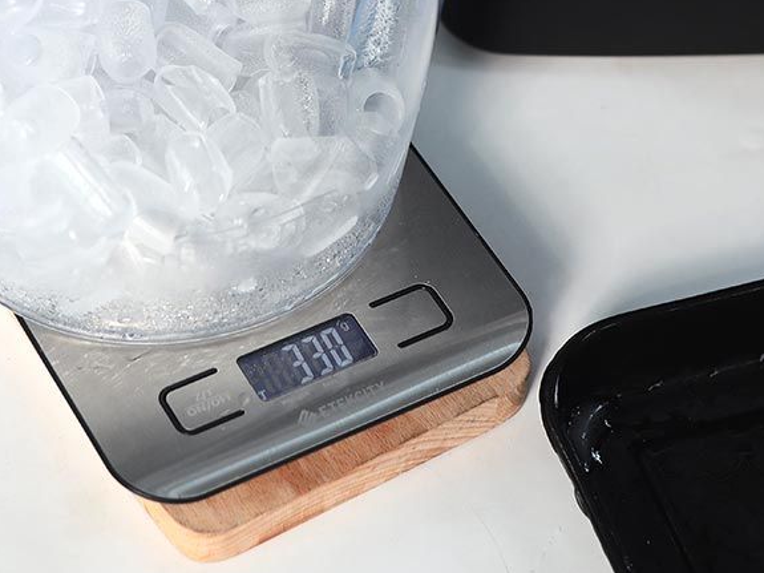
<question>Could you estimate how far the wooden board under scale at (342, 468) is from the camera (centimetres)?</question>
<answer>84.2</answer>
